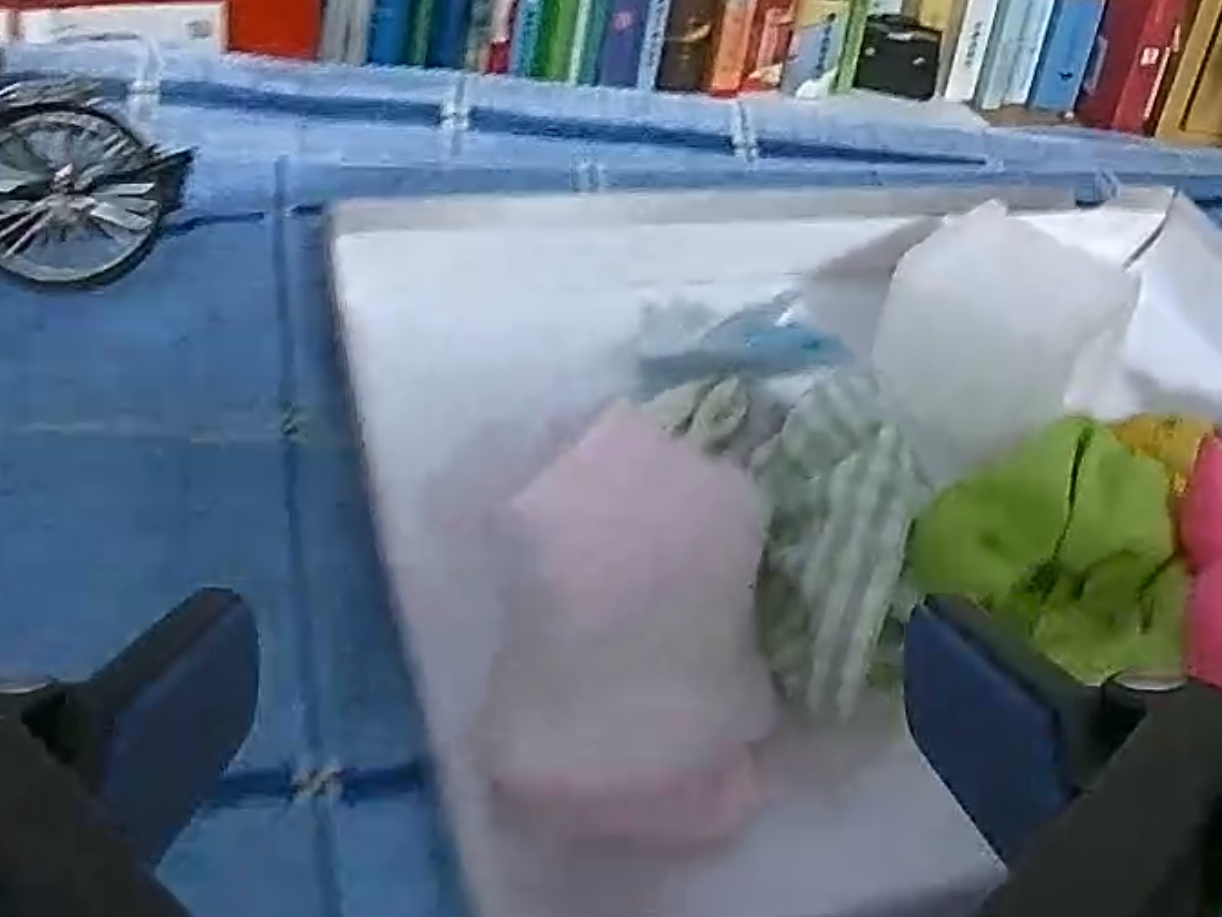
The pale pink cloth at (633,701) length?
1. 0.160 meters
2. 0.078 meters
2. 0.078 meters
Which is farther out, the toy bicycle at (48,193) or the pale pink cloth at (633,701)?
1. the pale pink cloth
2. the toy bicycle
2. the toy bicycle
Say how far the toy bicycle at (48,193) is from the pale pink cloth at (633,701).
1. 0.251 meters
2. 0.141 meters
1. 0.251 meters
